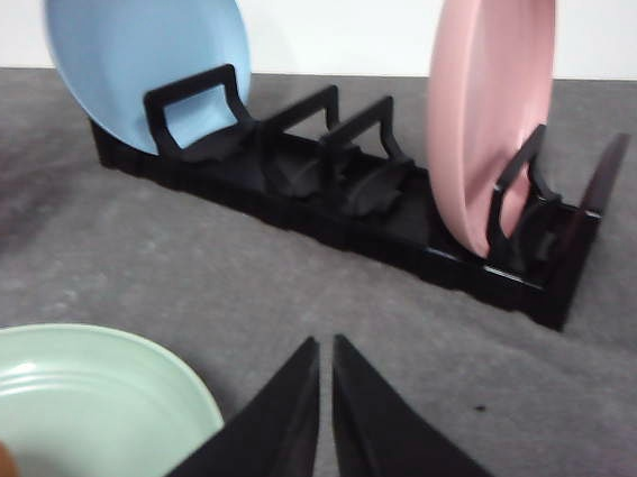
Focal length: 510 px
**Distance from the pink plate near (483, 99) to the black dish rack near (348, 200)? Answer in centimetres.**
11.5

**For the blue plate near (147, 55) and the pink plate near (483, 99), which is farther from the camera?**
blue plate

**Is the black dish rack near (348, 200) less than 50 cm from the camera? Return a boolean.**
true

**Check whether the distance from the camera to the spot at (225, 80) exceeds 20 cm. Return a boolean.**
true

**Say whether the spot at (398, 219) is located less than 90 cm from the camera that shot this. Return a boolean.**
true

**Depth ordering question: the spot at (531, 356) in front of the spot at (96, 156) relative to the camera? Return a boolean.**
true

